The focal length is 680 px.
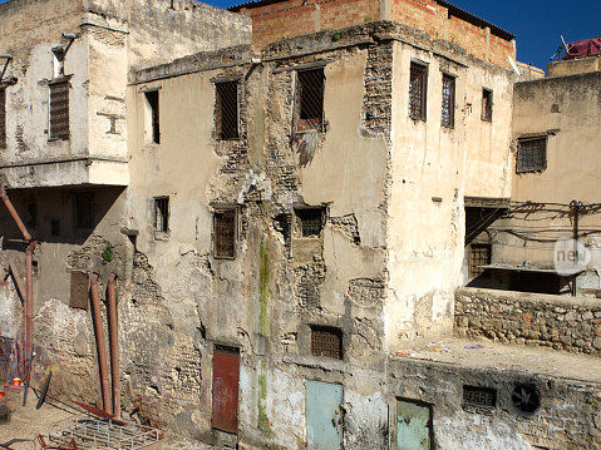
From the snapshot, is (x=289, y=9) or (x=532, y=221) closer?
(x=532, y=221)

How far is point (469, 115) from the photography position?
13979mm

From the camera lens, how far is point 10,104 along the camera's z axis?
17059mm

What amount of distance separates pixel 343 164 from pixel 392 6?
763 cm

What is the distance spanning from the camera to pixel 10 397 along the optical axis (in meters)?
17.7

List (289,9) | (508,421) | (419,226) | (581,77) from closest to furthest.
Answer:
(508,421) < (419,226) < (581,77) < (289,9)

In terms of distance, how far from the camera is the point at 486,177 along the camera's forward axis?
14.8 meters

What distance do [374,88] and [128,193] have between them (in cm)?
678

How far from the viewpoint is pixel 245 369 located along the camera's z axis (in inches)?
525

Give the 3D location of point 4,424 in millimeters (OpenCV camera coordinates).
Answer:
(-6822, 4610, 15774)

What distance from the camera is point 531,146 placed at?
616 inches

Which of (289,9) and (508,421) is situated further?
(289,9)

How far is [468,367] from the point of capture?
10.4 meters

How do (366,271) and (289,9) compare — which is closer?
(366,271)

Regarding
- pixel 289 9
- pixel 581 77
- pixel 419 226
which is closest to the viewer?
pixel 419 226

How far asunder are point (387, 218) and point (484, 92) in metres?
4.97

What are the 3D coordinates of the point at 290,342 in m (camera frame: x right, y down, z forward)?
(-0.18, 2.22, 12.67)

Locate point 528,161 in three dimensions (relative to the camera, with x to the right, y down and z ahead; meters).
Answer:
(5.32, -1.49, 15.67)

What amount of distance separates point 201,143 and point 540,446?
867 centimetres

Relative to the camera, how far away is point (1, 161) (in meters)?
17.4

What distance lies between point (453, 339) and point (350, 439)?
113 inches

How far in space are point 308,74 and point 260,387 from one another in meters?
6.01

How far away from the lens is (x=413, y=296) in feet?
39.7
